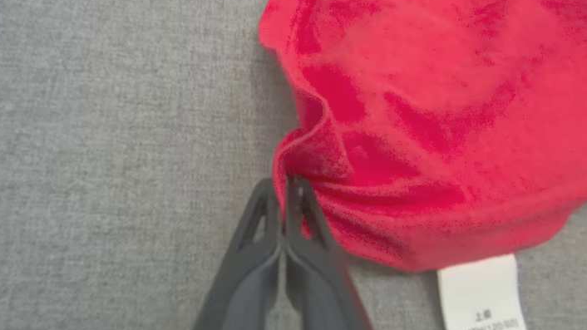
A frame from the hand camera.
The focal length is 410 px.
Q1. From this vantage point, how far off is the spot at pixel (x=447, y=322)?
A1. 0.120m.

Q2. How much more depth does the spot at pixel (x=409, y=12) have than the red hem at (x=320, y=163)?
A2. 0.029m.

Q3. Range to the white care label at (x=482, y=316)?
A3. 0.123m.

